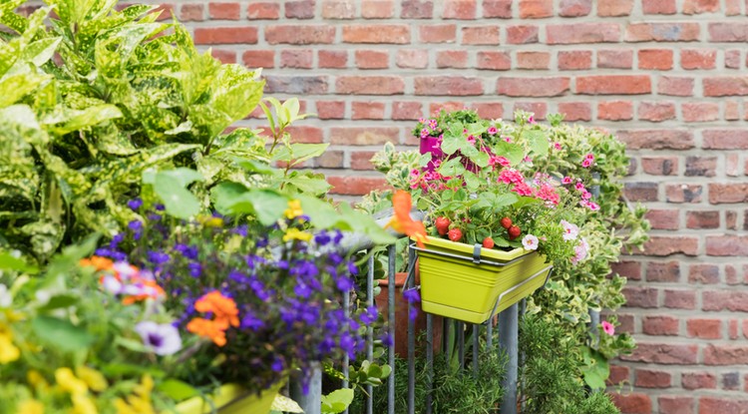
> What's the z-distance of the surface at x=277, y=351 from the camera, in m? Tell me briefly.
Somewhere near 1.77 m.
> The green plastic planter box at x=476, y=278 is how far from the camera, in m? Answer in a sentence.
I'd say 2.80 m.
> Let me know the depth of the terracotta flower pot. [m] Tell me briefly.
Roughly 3.20 m from the viewpoint.
> Give me the depth of the surface at x=53, y=202. [m] Answer in a sentence.
The surface at x=53, y=202 sits about 2.01 m away.
> Let me know the depth of the surface at x=306, y=28. [m] Tell me briefly.
Looks like 4.50 m.
